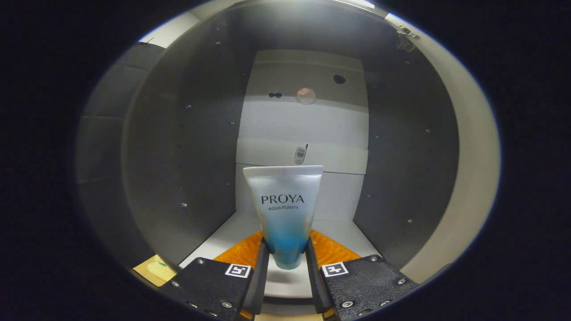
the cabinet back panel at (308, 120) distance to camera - 34.5 cm
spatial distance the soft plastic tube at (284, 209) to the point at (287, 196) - 1.1 cm
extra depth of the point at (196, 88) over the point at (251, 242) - 4.7 cm
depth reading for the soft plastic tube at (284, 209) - 9.1 cm
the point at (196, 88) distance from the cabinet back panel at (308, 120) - 26.6 cm
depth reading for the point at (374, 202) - 27.7 cm
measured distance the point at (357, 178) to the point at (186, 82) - 42.4 cm
